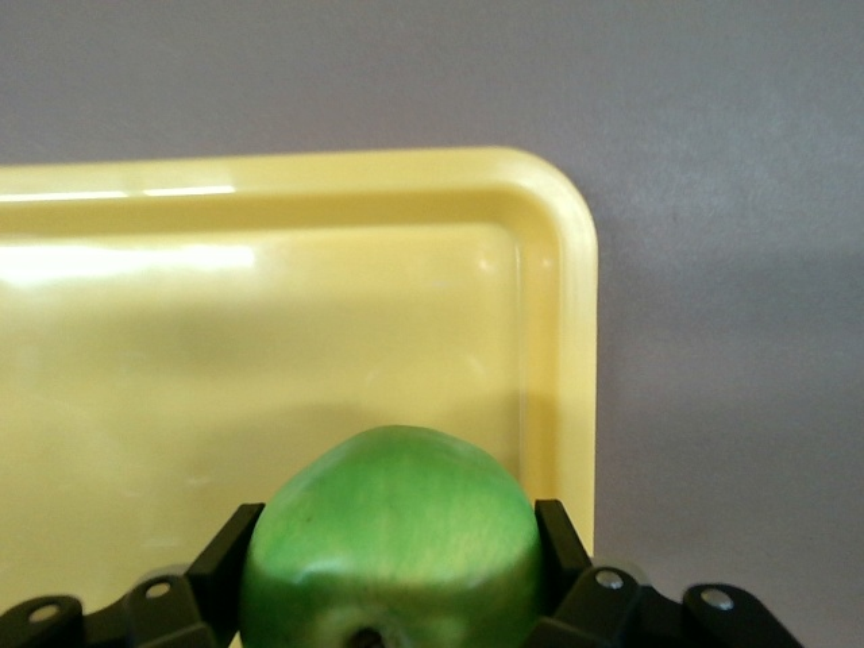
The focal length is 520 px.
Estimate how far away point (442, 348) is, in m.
0.214
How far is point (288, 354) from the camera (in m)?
0.219
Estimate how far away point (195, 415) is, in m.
0.224
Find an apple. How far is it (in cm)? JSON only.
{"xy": [394, 539], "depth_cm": 11.6}
